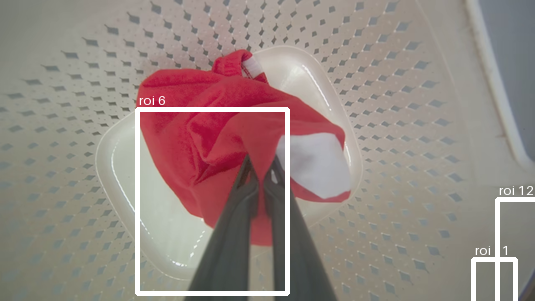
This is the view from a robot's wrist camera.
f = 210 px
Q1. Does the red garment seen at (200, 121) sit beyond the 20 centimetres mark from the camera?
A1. no

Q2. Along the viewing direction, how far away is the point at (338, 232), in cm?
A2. 20

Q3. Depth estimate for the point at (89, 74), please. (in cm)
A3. 13

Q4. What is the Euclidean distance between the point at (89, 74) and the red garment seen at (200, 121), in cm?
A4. 8

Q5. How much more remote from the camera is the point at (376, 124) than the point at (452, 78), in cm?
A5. 8

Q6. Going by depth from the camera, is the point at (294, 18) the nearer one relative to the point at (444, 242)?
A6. no

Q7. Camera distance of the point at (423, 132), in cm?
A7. 15

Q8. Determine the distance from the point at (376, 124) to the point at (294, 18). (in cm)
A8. 12

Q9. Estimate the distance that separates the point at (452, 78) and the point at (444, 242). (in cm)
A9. 11

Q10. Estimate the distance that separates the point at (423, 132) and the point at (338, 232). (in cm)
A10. 12

